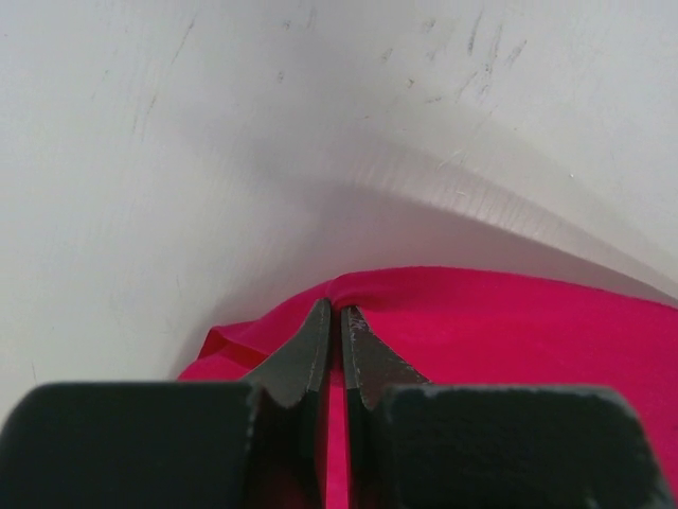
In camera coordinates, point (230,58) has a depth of 19.0 centimeters.
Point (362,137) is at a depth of 19.6 centimeters.
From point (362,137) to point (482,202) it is 6.5 centimeters.
